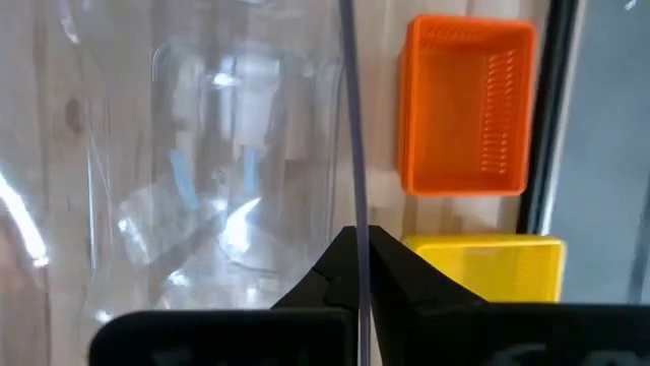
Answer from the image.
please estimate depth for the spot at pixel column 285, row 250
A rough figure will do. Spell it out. Thirty-five centimetres
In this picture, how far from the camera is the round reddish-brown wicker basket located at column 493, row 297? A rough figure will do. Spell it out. Not found
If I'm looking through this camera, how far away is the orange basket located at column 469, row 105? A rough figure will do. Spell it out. Thirty-five centimetres
